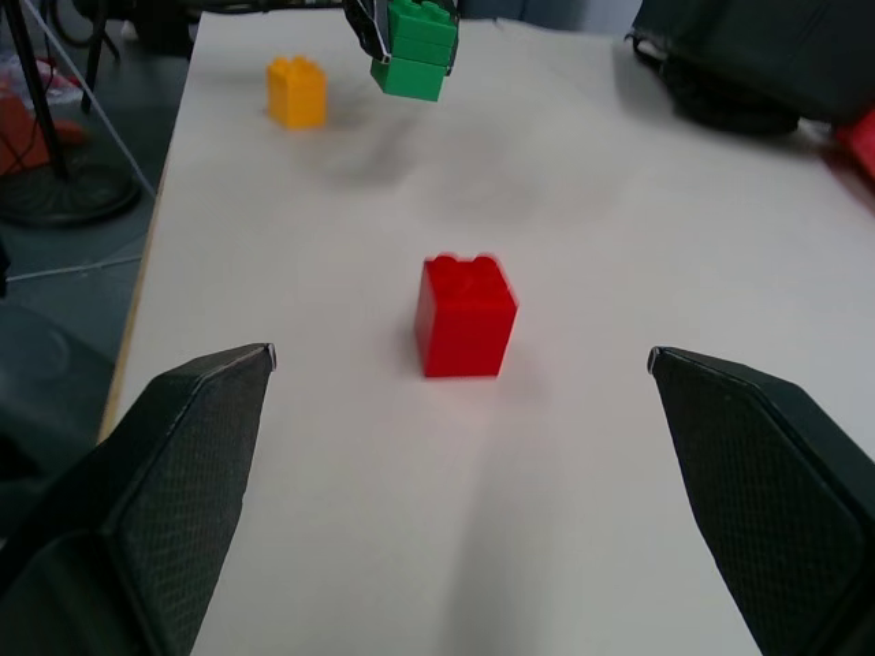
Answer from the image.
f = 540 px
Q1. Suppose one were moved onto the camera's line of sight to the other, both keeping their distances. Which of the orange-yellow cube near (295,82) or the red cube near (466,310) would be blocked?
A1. the orange-yellow cube

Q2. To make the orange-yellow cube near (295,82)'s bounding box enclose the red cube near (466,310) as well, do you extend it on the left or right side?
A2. right

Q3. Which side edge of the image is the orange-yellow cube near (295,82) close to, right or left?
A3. left

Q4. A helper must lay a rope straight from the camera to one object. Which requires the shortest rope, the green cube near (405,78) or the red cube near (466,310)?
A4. the red cube

